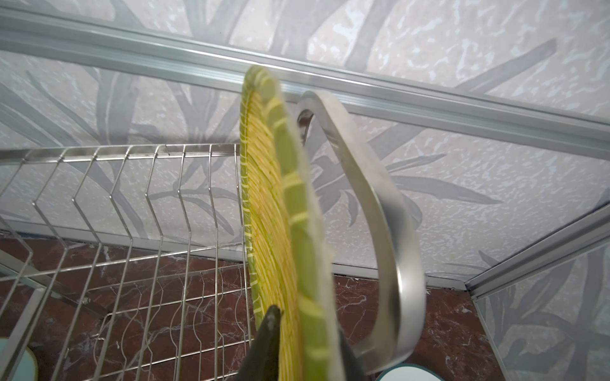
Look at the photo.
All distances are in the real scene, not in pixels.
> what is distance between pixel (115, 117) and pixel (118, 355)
0.36 m
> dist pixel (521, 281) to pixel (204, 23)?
0.70 m
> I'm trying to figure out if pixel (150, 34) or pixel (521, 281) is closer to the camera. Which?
Pixel (150, 34)
